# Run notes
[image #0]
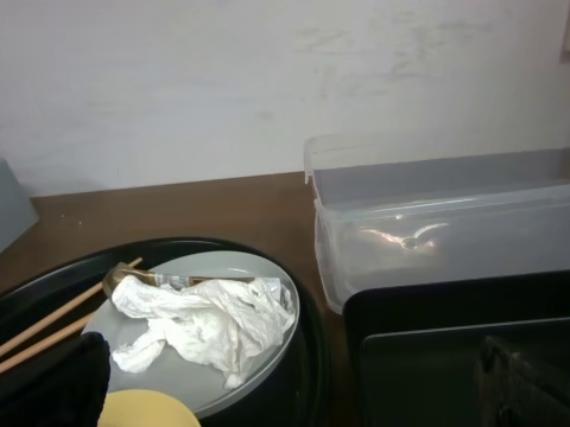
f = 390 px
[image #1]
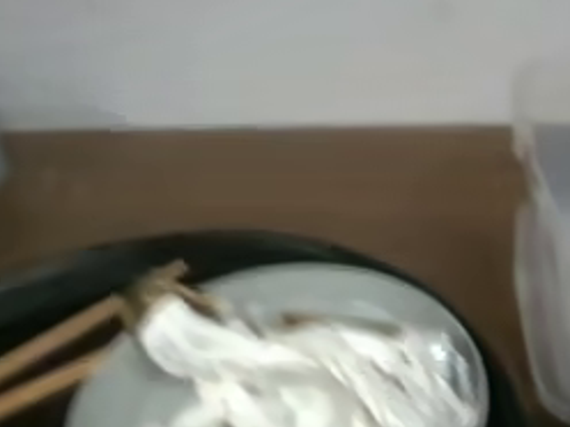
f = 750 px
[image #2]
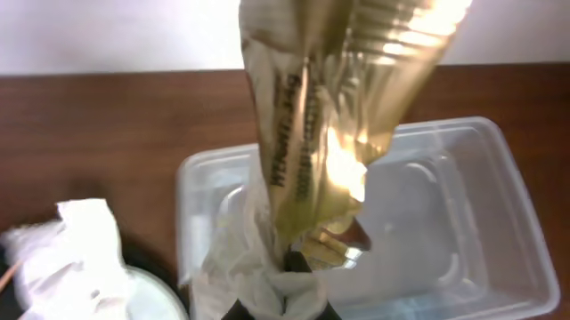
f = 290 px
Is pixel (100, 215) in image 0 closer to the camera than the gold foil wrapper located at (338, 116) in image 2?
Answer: No
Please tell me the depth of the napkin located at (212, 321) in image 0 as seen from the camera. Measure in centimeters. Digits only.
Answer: 32.0
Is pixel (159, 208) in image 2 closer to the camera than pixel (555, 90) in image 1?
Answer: Yes
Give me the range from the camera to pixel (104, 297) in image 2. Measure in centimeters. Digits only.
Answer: 31.6
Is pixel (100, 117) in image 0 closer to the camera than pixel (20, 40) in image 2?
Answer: No
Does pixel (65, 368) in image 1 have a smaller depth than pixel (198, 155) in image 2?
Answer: No
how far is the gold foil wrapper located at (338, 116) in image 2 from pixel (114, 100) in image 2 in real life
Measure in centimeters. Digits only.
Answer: 41.0
